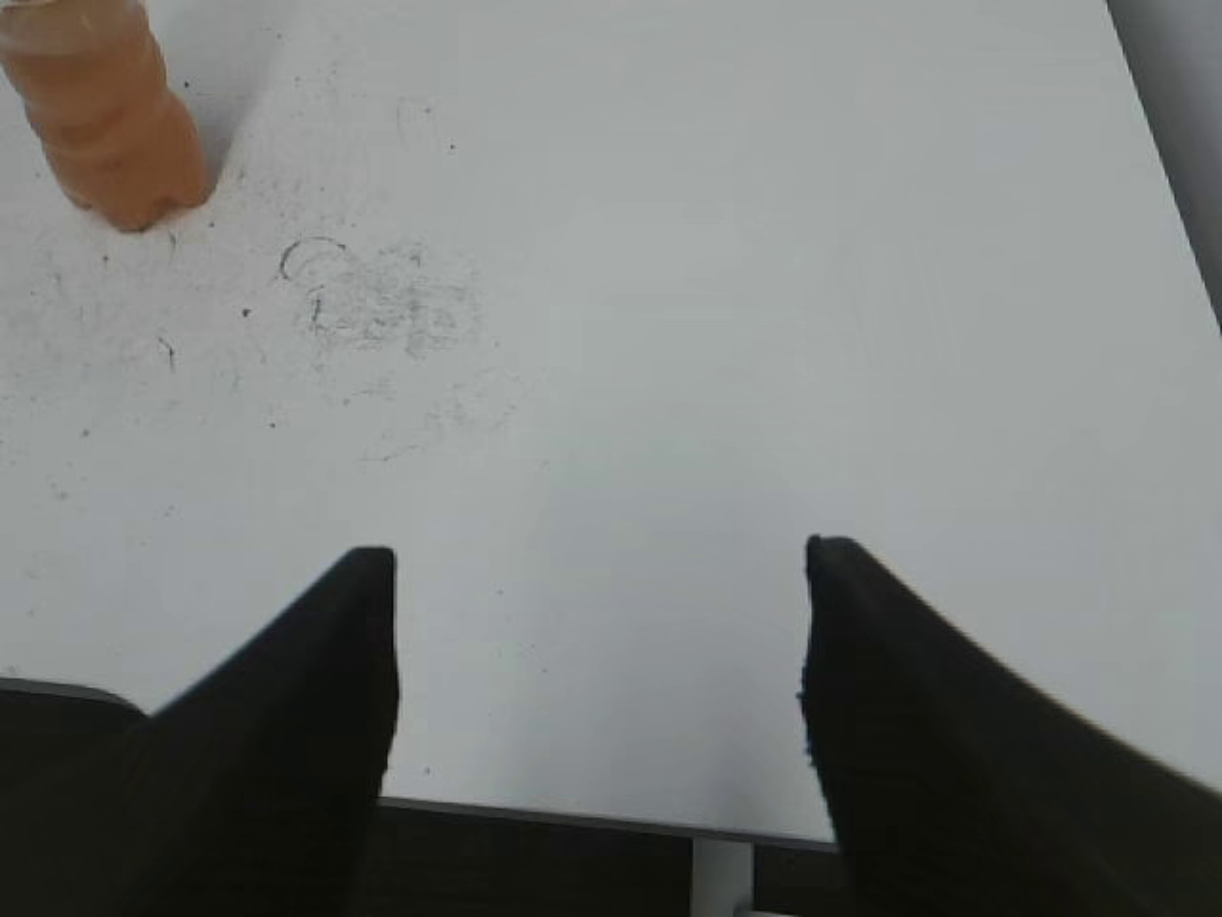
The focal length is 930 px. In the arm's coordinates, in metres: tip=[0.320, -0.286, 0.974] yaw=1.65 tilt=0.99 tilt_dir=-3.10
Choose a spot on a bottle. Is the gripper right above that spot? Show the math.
Bottle: pixel (83, 62)
Going straight down, the gripper lands at: (564, 853)
Gap right in the image ~ -0.174 m
Gap up in the image ~ 0.246 m
Image right, in the arm's axes = (cos(yaw), sin(yaw)) = (cos(1.65), sin(1.65)) = (-0.079, 0.997)
Image up, in the arm's axes = (-sin(yaw), cos(yaw)) = (-0.997, -0.079)
Move = gap right * image right + gap up * image up = -0.174 * (-0.079, 0.997) + 0.246 * (-0.997, -0.079) = (-0.232, -0.193) m
New position = tip + move = (0.320, -0.286) + (-0.232, -0.193) = (0.088, -0.479) m
Length of the move = sqrt((-0.232)**2 + (-0.193)**2) = 0.302 m
Lined up (within 0.02 m)? 0.302 >= 0.02, so no
